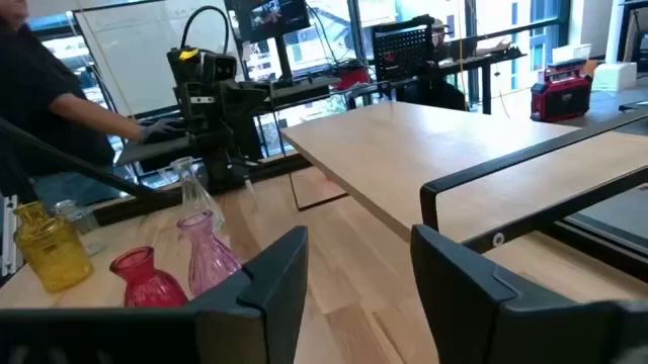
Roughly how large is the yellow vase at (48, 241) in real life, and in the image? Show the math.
True size ≈ 13.0 cm
Edge pixels: (26, 205), (74, 284)
Apparent size = √((74 − 26)² + (284 − 205)²) = 92 px
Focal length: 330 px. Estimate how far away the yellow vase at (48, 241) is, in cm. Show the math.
Depth = focal length × true size / apparent size = 330 × 13.0 / 92 = 46.6 cm
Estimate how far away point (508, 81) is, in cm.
352.7
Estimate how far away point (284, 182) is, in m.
0.724
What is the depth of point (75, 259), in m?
0.482
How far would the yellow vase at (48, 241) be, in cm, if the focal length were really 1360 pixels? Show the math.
Depth = focal length × true size / apparent size = 1360 × 13.0 / 92 = 192.2 cm
